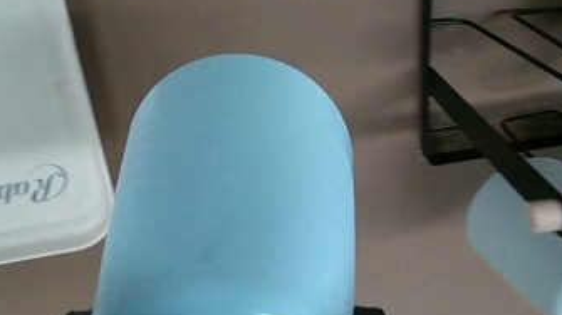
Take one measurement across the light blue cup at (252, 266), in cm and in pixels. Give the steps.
Actual size ≈ 5.6 cm
Endpoints: (101, 266), (353, 266)
Size in the image = 353 − 101 = 252 px
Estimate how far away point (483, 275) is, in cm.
51.5
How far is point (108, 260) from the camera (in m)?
0.143
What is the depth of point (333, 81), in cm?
43.0
